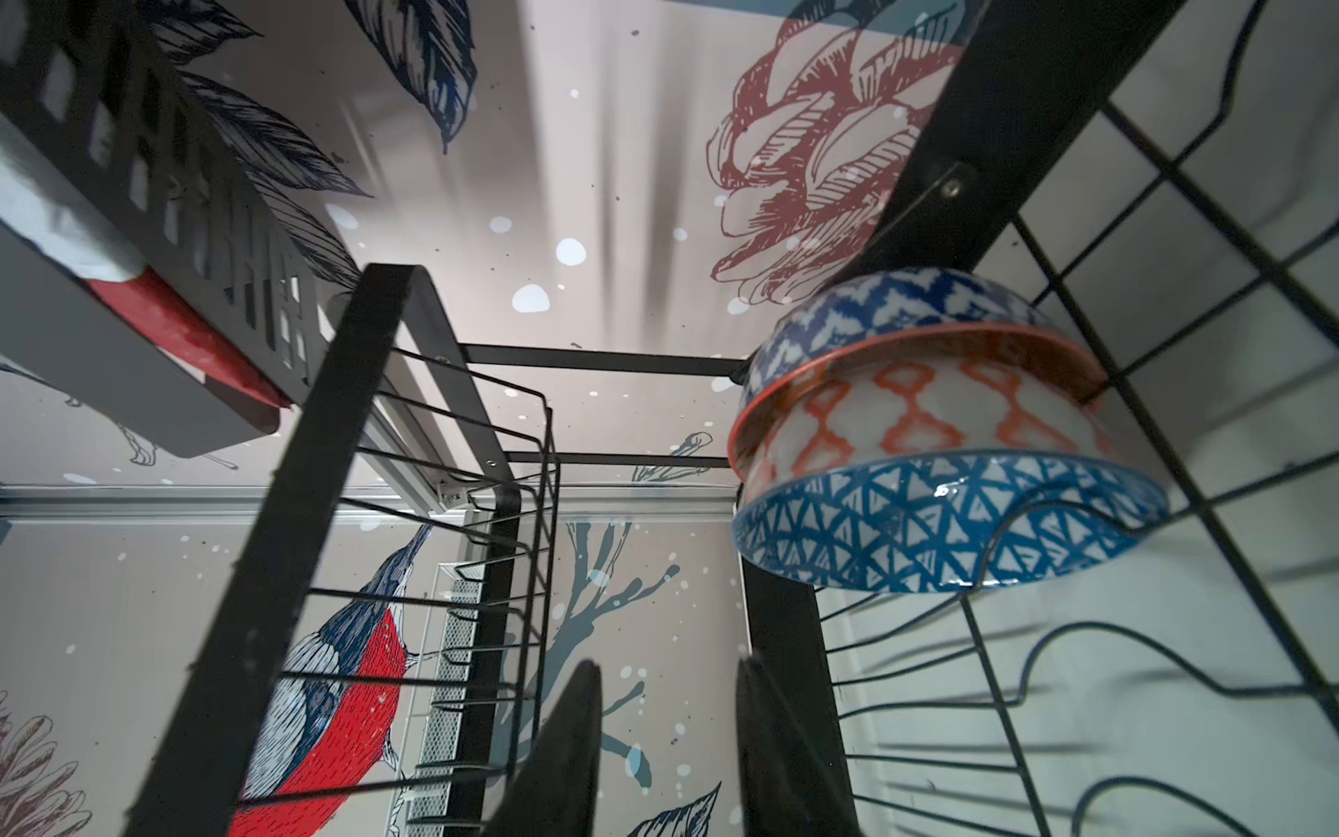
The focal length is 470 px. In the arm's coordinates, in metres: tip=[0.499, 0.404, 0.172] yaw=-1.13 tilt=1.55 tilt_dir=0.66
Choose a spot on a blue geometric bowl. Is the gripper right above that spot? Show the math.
Blue geometric bowl: at (890, 527)
Spot straight below the gripper: (1249, 704)
Offset right in the image: about -0.049 m
Offset up in the image: about 0.081 m
Image right, in the arm's axes = (cos(yaw), sin(yaw)) = (cos(-1.13), sin(-1.13)) = (0.427, -0.904)
Image up, in the arm's axes = (-sin(yaw), cos(yaw)) = (0.904, 0.427)
Move = offset right * image right + offset up * image up = -0.049 * (0.427, -0.904) + 0.081 * (0.904, 0.427) = (0.052, 0.079) m
New position = tip + move = (0.499, 0.404) + (0.052, 0.079) = (0.551, 0.483) m
Distance to move = sqrt(0.052^2 + 0.079^2) = 0.095 m
Lined up (within 0.02 m)? 0.095 >= 0.02, so no
